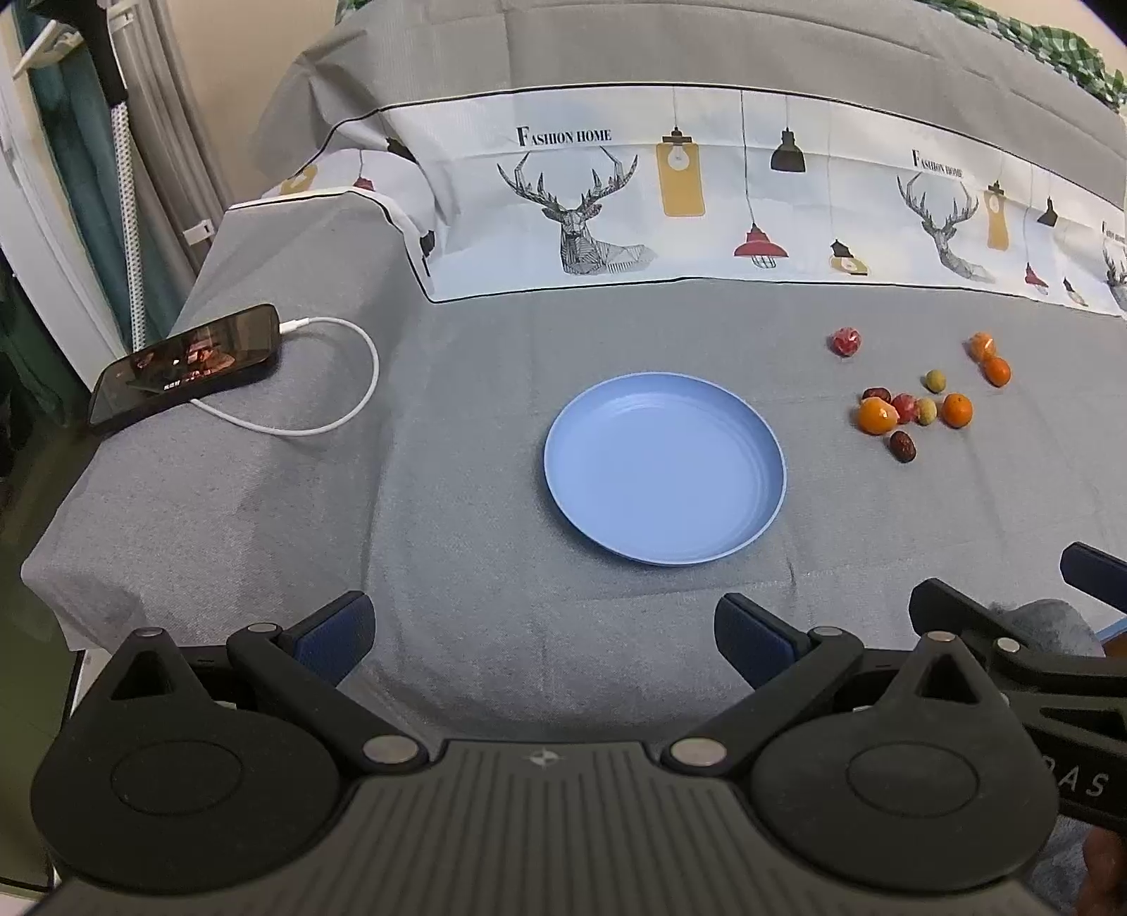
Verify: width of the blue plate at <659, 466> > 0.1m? yes
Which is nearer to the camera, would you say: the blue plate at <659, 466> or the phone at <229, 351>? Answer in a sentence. The nearer to the camera, of the blue plate at <659, 466> and the phone at <229, 351>, is the phone.
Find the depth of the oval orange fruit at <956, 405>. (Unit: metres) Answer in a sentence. The oval orange fruit at <956, 405> has a depth from the camera of 0.431m.
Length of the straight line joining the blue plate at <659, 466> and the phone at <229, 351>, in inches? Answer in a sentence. The distance of the blue plate at <659, 466> from the phone at <229, 351> is about 13.8in.
